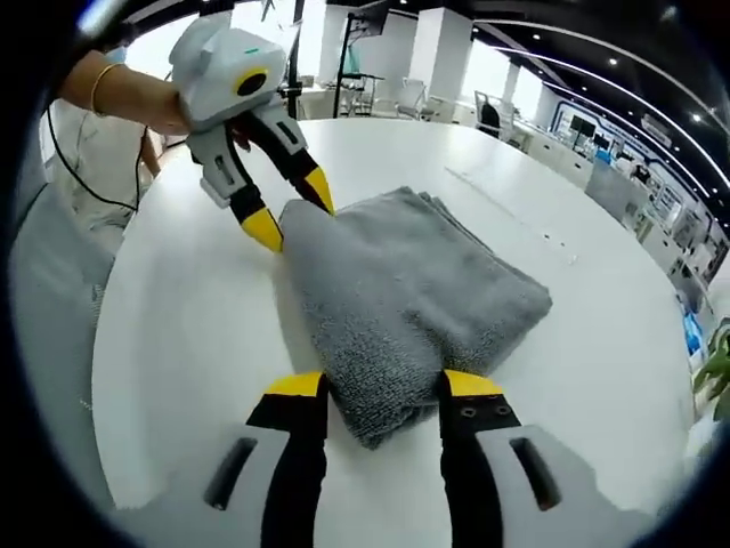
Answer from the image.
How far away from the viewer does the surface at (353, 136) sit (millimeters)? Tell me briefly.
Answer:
Around 505 mm.
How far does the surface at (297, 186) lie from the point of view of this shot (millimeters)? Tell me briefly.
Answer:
About 202 mm.
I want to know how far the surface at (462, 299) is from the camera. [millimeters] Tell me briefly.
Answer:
I'd estimate 143 mm.
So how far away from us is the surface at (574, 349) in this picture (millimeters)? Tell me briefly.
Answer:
The surface at (574, 349) sits about 161 mm away.
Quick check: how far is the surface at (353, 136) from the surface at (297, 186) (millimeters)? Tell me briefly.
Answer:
I'd say 381 mm.
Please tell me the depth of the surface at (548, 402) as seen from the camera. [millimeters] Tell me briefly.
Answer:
128 mm, roughly.
